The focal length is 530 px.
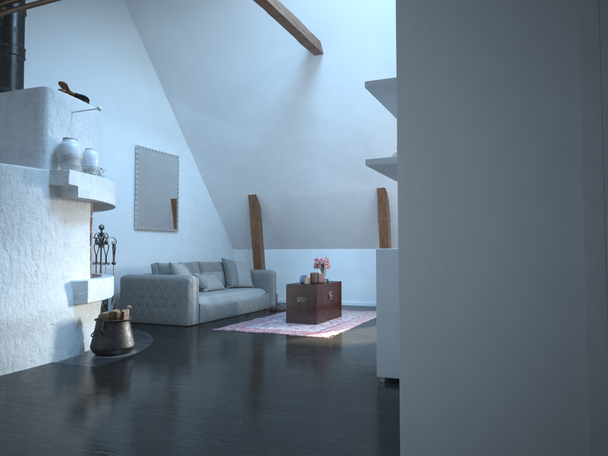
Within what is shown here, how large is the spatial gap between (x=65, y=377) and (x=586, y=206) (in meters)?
3.75

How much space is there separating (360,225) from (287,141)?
1833mm

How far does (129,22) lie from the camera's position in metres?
7.39

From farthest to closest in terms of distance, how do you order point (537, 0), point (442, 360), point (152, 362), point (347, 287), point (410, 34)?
point (347, 287)
point (152, 362)
point (410, 34)
point (442, 360)
point (537, 0)

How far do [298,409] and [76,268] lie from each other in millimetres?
2719

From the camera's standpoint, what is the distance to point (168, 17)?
7.25 m

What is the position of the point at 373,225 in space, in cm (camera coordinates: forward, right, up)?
(847, 111, 3)

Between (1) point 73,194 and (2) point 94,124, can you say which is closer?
(1) point 73,194

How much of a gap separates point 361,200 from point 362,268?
1278 mm

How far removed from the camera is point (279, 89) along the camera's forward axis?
7.43m

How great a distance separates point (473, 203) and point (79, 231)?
4235mm

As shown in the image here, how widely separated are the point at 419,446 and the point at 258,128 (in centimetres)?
687

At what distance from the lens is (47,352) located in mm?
4275

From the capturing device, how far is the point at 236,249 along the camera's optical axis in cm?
982

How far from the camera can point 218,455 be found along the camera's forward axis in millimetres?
2327

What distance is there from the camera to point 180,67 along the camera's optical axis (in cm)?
771

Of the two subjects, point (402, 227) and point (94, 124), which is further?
point (94, 124)

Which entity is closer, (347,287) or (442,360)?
(442,360)

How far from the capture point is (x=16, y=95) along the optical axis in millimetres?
4559

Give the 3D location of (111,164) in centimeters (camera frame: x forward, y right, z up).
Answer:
(702, -256, 85)

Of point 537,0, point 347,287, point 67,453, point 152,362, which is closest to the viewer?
point 537,0

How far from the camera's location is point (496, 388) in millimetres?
1221

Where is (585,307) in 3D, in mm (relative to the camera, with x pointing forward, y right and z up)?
(1001, 535, -152)
